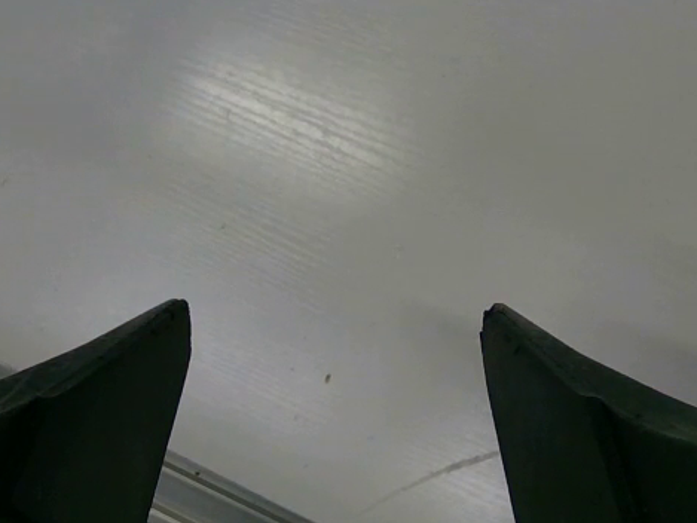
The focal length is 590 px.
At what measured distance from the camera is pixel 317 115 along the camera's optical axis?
1.011 ft

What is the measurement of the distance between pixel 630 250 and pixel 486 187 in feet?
0.25

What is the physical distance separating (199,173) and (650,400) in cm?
28.0

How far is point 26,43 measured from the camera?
1.119 ft

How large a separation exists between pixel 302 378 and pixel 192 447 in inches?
3.21

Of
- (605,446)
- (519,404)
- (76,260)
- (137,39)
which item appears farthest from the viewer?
(76,260)

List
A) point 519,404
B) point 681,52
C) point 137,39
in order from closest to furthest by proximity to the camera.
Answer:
point 519,404 < point 681,52 < point 137,39

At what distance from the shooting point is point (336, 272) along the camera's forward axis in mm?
314

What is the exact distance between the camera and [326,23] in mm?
302

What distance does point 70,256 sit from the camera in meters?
0.35

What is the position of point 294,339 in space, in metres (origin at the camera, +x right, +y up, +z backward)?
(-0.029, -0.043, -0.323)

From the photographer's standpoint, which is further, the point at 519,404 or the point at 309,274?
the point at 309,274

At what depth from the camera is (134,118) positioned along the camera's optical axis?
0.33 metres

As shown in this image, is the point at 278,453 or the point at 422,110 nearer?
the point at 422,110

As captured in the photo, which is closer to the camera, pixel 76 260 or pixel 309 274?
pixel 309 274

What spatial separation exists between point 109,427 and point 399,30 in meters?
0.25

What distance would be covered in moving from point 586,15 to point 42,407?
0.29 metres

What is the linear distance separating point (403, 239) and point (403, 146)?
4.9 cm

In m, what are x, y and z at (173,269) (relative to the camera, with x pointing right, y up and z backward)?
(-0.100, -0.004, -0.335)

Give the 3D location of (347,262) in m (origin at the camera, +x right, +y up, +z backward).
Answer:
(-0.001, 0.000, -0.312)

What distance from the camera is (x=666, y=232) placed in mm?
277

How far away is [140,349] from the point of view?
118 millimetres

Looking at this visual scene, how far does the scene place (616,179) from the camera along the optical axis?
11.01 inches
